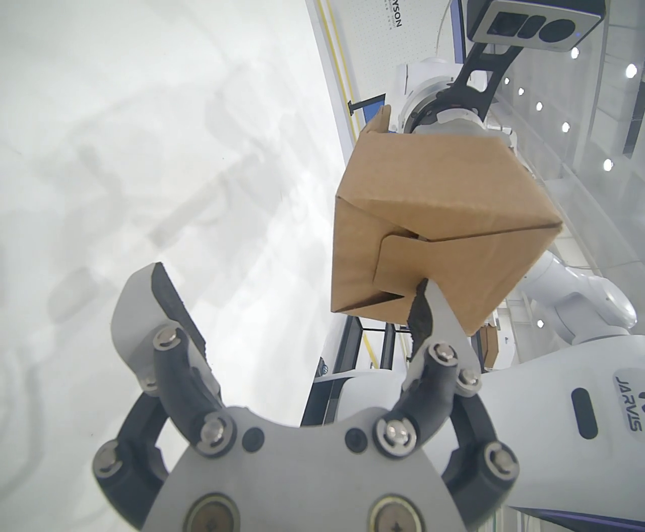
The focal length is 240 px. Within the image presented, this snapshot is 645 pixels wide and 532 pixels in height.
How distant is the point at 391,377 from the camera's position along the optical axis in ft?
1.829

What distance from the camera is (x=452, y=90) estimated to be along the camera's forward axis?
7.70 inches

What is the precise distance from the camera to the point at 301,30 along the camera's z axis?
419 millimetres

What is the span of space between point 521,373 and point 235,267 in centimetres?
50.0

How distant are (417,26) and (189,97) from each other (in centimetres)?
302.2

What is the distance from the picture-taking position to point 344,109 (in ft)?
8.684

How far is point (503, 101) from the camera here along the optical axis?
5.202 m

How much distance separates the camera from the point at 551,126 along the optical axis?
165.84 inches

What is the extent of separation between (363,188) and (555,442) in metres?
0.462

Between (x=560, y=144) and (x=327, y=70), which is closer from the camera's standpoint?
(x=327, y=70)

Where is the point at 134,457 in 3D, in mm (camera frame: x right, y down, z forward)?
(-49, 52, 63)

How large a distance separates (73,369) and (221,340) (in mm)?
123

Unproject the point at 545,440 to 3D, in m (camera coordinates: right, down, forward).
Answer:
(0.335, 0.240, 0.305)

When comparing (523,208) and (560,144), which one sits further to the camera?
(560,144)

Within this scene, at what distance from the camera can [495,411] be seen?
0.378 meters

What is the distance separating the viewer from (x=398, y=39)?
7.160 ft

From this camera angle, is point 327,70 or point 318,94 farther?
point 327,70

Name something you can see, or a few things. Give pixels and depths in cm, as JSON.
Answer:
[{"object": "carton", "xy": [443, 201], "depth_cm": 8.6}]
